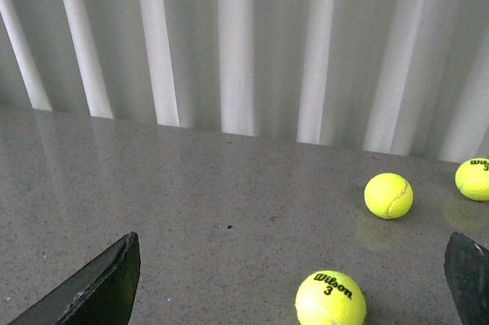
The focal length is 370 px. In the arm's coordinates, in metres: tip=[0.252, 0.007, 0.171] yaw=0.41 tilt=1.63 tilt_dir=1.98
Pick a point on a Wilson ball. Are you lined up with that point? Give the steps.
Wilson ball: at (330, 305)
Going straight down, the gripper lands: below the image
Gap right in the image ~ 0.069 m
Gap up in the image ~ 0.176 m
Image right, in the arm's axes = (cos(yaw), sin(yaw)) = (cos(0.41), sin(0.41)) = (0.917, 0.399)
Image up, in the arm's axes = (-sin(yaw), cos(yaw)) = (-0.399, 0.917)
Move = gap right * image right + gap up * image up = 0.069 * (0.917, 0.399) + 0.176 * (-0.399, 0.917) = (-0.007, 0.189) m
Target = tip + move = (0.252, 0.007) + (-0.007, 0.189) = (0.245, 0.196) m
Length of the move = sqrt((-0.007)**2 + 0.189**2) = 0.189 m
Lined up (within 0.02 m)? 0.189 >= 0.02, so no
